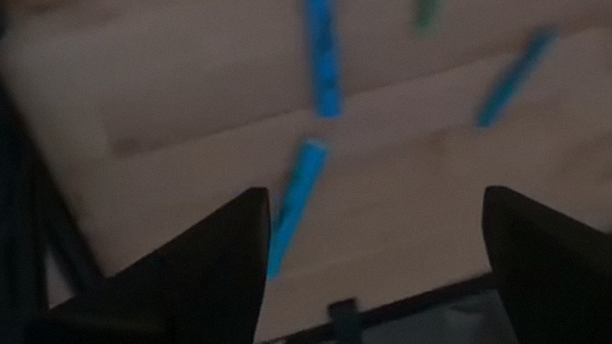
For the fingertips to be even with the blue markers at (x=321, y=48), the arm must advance 24.8 cm.
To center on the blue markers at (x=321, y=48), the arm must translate left.
